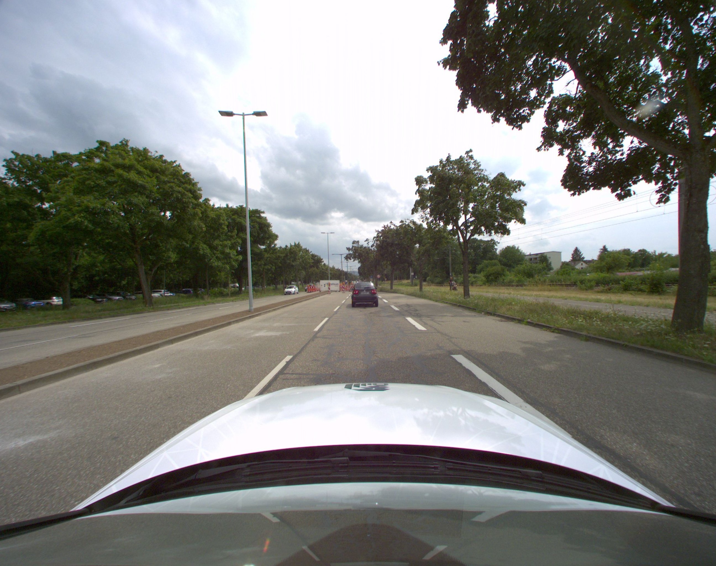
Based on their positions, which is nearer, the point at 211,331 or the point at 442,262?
the point at 211,331

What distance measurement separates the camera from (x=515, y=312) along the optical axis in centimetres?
1069

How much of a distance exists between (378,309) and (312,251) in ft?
197

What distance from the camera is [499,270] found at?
50788 millimetres

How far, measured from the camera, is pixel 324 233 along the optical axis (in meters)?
47.2

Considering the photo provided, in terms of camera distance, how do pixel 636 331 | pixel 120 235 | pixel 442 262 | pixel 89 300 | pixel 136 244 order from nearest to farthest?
pixel 636 331, pixel 120 235, pixel 136 244, pixel 89 300, pixel 442 262

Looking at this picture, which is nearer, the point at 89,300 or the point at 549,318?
the point at 549,318

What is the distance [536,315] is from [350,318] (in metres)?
6.93

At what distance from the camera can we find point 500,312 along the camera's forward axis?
11460 millimetres

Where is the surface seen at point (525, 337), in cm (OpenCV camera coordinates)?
(430, 147, 710)

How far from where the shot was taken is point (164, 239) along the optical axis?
24.4 metres

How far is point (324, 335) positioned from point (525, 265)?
53080 millimetres

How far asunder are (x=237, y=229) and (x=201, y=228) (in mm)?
26510

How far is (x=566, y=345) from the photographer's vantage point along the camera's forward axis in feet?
20.4

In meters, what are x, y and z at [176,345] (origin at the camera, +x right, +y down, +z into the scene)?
(-4.75, 1.62, 6.83)

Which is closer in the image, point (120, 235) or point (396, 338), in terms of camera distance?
point (396, 338)

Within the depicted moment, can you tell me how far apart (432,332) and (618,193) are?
720cm

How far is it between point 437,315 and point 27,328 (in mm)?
20076

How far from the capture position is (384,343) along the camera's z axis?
6.61m

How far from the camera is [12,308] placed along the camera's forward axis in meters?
28.4

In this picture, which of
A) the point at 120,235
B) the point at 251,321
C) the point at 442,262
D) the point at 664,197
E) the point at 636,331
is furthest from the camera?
the point at 442,262

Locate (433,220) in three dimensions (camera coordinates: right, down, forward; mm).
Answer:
(4277, -3638, 16228)

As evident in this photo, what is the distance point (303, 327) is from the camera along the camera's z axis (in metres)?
9.29
